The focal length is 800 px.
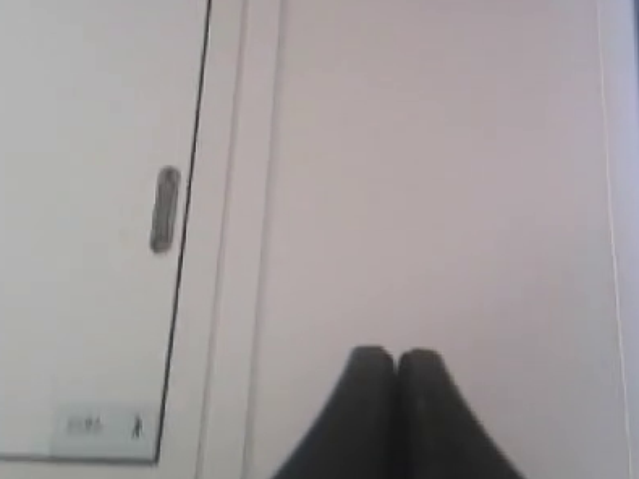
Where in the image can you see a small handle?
(164, 212)

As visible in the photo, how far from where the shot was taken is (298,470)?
0.082 m

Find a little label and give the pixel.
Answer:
(99,424)

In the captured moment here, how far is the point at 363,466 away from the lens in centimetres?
8.4

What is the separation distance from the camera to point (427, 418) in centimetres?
9.5

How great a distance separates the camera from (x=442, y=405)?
96 mm

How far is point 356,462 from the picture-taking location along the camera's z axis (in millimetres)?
85
